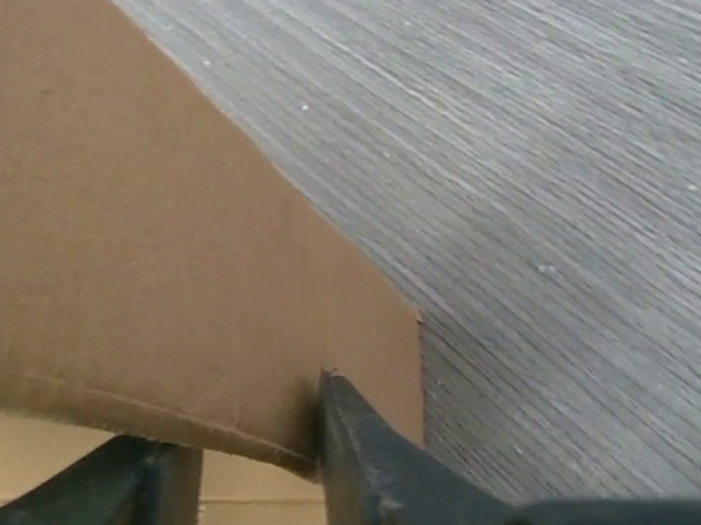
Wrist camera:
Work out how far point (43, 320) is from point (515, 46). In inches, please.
Close to 8.5 in.
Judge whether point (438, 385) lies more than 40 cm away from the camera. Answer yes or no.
No.
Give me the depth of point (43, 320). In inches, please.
3.0 in.
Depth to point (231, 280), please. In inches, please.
4.6 in from the camera.
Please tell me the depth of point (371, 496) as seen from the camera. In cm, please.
Maybe 8.2 cm.
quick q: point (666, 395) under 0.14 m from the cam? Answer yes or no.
No.
